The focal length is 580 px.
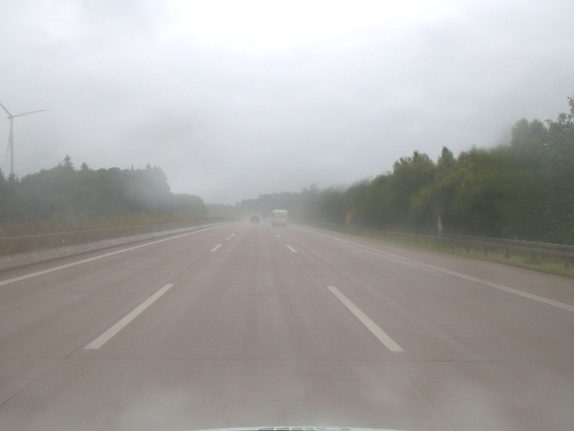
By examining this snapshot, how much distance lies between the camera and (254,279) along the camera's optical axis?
13.7 metres

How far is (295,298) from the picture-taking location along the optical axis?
10735 millimetres

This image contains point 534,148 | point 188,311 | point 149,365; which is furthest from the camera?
point 534,148

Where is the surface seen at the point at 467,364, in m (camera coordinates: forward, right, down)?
(6.10, 1.88, 1.48)

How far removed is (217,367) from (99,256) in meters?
15.4

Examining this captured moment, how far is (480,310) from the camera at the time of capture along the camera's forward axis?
31.5 feet

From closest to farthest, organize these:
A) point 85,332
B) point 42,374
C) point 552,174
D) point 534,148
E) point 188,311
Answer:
point 42,374 < point 85,332 < point 188,311 < point 552,174 < point 534,148

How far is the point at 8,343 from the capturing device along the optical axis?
6.77m

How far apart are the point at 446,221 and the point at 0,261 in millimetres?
20775

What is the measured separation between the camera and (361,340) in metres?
7.15

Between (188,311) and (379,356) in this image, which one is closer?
(379,356)

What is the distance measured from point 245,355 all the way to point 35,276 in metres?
9.43

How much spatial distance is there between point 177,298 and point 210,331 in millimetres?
2918

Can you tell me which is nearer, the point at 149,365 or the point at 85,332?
the point at 149,365

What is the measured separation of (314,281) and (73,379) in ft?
28.1

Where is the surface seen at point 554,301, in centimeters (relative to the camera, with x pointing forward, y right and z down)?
(1069, 487, 149)

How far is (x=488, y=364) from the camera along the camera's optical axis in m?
6.10

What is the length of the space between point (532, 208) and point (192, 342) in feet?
165

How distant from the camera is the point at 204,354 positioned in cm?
636

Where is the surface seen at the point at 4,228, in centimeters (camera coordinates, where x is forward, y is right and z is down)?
(1739, -858, 37)

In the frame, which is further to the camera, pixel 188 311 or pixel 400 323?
pixel 188 311

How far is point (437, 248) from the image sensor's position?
27291 millimetres

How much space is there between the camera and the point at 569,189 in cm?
4761
